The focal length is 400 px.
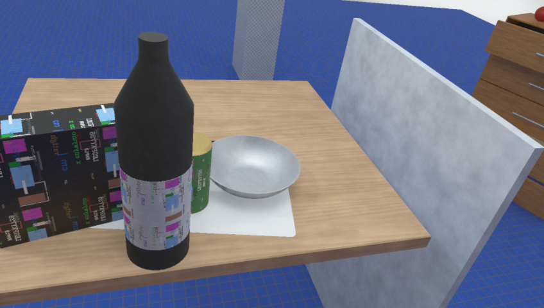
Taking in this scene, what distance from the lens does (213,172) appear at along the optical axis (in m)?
0.719

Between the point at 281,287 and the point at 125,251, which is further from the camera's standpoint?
the point at 281,287

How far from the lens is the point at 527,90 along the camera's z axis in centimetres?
194.5

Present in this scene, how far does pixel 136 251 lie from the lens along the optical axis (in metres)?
0.538

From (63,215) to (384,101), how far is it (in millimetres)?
735

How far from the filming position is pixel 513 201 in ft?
6.708

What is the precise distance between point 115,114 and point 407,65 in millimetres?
670

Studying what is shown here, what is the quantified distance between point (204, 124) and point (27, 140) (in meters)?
0.433

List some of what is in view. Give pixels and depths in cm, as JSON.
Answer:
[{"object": "bottle", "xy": [155, 157], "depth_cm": 44.9}, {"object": "bowl", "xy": [253, 166], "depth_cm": 77.6}]

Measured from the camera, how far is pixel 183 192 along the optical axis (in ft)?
1.655

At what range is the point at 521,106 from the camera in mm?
1982

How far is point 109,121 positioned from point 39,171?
10.5cm

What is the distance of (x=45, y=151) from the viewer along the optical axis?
1.649 feet

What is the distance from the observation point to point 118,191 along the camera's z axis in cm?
58.9

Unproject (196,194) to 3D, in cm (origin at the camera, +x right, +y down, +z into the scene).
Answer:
(-11.7, 6.2, 62.8)

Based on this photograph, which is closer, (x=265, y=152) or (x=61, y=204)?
(x=61, y=204)

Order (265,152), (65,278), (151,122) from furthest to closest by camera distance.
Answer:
(265,152)
(65,278)
(151,122)

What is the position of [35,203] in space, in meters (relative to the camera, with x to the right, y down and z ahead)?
(-0.313, 0.066, 0.535)
